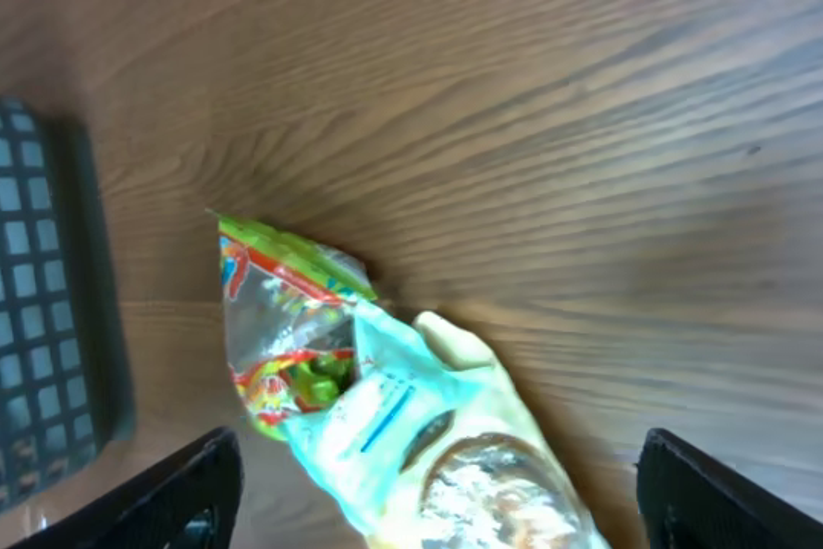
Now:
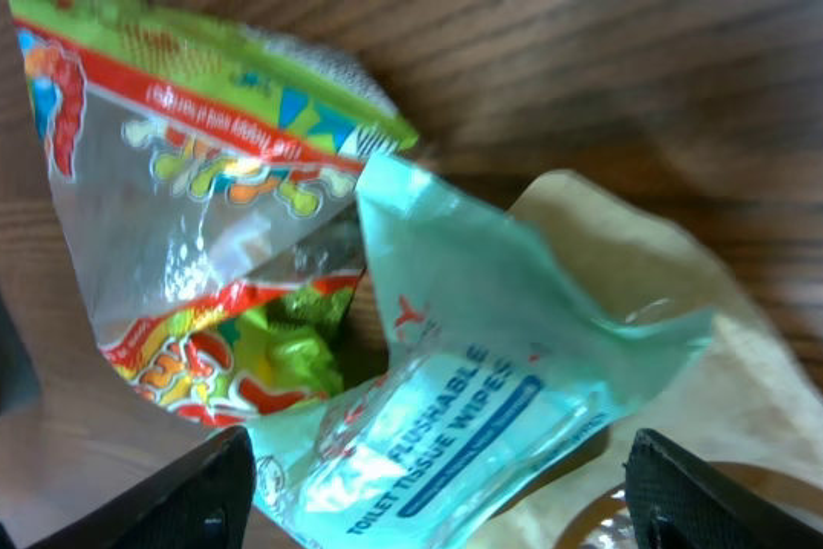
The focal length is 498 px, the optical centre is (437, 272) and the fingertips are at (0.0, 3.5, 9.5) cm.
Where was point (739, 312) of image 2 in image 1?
[497, 369]
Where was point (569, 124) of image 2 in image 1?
[439, 290]
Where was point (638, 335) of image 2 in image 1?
[458, 375]
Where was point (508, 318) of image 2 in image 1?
[406, 364]
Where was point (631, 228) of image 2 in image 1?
[456, 334]
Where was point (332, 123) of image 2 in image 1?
[346, 289]
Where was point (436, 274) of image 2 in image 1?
[376, 348]
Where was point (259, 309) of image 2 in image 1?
[307, 362]
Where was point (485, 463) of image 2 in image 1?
[389, 427]
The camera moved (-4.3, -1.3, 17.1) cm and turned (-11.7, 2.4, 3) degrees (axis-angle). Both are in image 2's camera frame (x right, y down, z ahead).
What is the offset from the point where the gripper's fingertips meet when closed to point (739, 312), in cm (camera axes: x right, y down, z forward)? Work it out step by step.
In image 1: (497, 369)
Lens distortion: small
Corrected for the turn = (497, 369) rotated by (11.7, -2.4, -3) degrees = (477, 263)
Parallax in x = 477 - 739 = -262 px
Pixels from centre = 477 - 437 = 40 px
Depth = (focal length × move right - pixels from centre × move ahead) / parallax = (498 × (-4.3) - 40 × 17.1) / (-262) = (-2141.4 - 684) / (-262) = -2825.4 / (-262) = 10.8 cm
Right of the camera = (x - centre x) × depth / focal length = (739 - 437) × 10.8 / 498 = 6.5 cm
Down from the camera = (y - centre y) × depth / focal length = (312 - 272) × 10.8 / 498 = 0.9 cm
Offset = (right, down, depth) - fingertips = (6.5, 0.9, 10.8) - (0.0, 3.5, 9.5) = (6.5, -2.6, 1.3) cm
Between the fingers? no
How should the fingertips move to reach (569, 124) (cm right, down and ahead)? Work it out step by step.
In image 1: (439, 290)
Lens distortion: small
Corrected for the turn = (439, 290) rotated by (11.7, -2.4, -3) degrees = (416, 188)
Parallax in x = 416 - 569 = -153 px
Pixels from centre = 416 - 437 = -21 px
Depth = (focal length × move right - pixels from centre × move ahead) / parallax = (498 × (-4.3) - (-21) × 17.1) / (-153) = (-2141.4 - (-359.1)) / (-153) = -1782.3 / (-153) = 11.6 cm
Right of the camera = (x - centre x) × depth / focal length = (569 - 437) × 11.6 / 498 = 3.1 cm
Down from the camera = (y - centre y) × depth / focal length = (124 - 272) × 11.6 / 498 = -3.4 cm
Offset = (right, down, depth) - fingertips = (3.1, -3.4, 11.6) - (0.0, 3.5, 9.5) = (3.1, -6.9, 2.1) cm
Between the fingers? no
